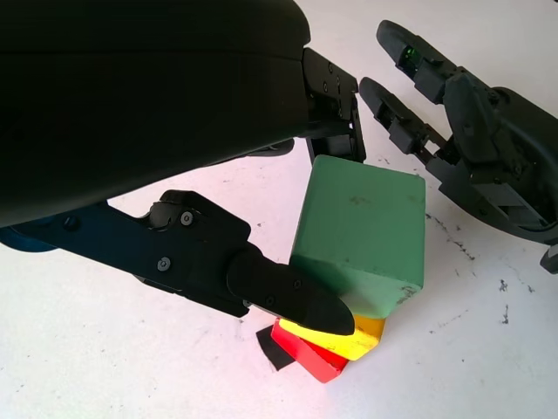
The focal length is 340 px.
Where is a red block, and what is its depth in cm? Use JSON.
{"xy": [320, 362], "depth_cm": 21.2}
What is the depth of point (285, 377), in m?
0.229
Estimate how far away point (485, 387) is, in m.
0.234
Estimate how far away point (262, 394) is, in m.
0.224
